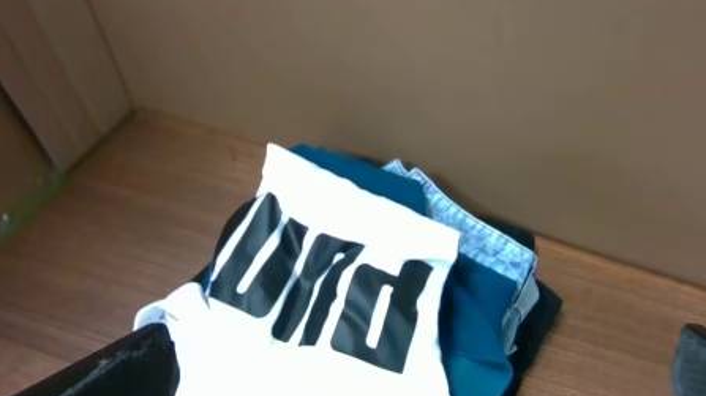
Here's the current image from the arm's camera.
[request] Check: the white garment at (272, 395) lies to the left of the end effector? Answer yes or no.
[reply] yes
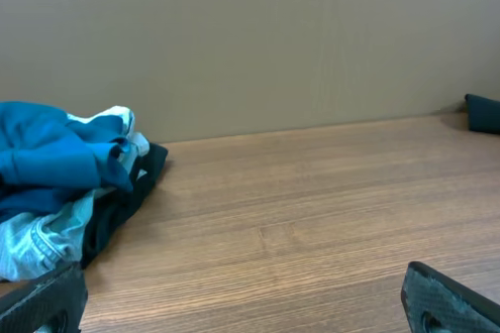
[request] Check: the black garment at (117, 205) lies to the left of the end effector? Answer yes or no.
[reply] yes
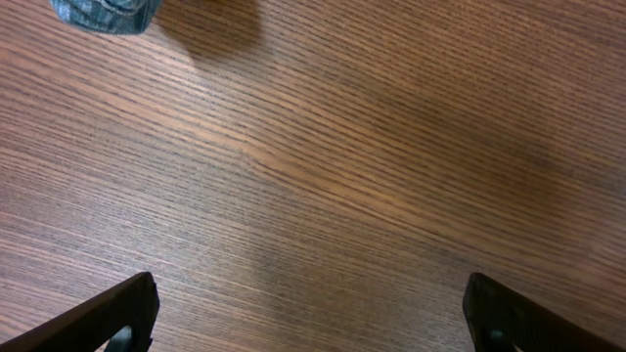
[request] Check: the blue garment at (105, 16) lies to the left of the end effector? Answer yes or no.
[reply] yes
